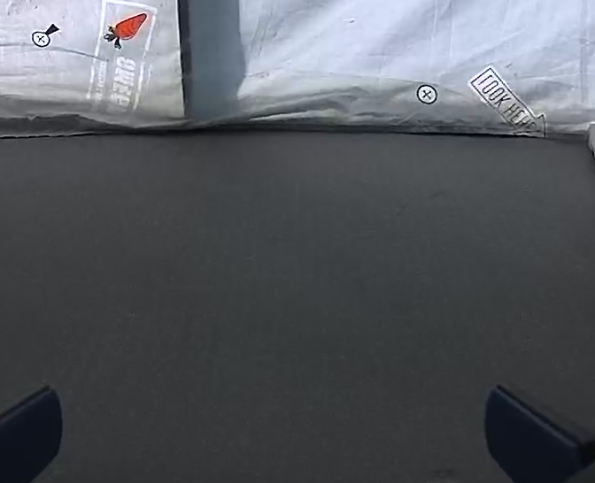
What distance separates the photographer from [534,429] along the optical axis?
10.7 centimetres

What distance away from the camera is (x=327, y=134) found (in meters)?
0.92

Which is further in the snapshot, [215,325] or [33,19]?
[33,19]

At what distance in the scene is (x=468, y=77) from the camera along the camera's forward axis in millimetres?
917

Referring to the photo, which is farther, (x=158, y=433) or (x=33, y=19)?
(x=33, y=19)

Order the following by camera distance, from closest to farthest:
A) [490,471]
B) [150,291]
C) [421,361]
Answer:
1. [490,471]
2. [421,361]
3. [150,291]

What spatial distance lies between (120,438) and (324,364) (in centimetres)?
16.7

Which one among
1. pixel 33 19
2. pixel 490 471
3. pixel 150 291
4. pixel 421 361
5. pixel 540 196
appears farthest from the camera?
pixel 33 19

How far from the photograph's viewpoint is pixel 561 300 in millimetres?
579

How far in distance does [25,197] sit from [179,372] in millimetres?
374

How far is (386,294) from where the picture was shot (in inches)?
23.25

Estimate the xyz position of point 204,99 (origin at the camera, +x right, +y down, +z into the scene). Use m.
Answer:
(-0.131, -0.199, 0.907)

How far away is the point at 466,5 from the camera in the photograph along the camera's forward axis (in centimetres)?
84.9

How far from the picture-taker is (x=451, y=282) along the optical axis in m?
0.61

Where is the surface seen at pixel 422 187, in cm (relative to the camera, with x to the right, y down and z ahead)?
(14.9, -6.4, 77.8)

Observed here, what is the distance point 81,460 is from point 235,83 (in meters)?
0.61

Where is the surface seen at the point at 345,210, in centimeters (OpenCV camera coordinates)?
(5.3, -3.3, 72.4)

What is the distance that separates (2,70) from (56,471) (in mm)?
716

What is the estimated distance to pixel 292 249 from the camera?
0.66m

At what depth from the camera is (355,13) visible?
0.85 meters

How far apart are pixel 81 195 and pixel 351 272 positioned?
34.4 centimetres

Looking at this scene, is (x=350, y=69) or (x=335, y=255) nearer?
(x=335, y=255)

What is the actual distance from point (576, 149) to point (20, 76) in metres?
0.83
